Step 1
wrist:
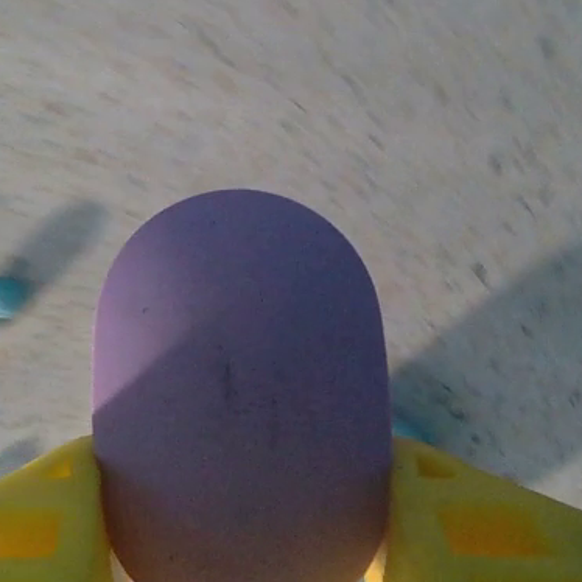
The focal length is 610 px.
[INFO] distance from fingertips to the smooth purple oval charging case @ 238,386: 0.9 inches
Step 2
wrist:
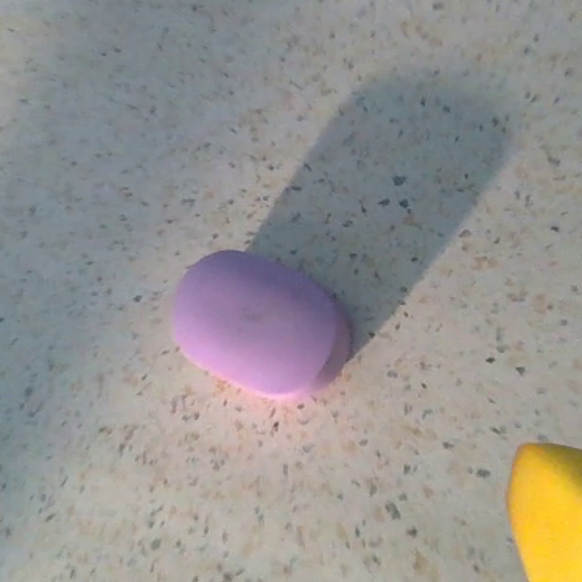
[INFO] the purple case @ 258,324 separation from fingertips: 3.7 inches
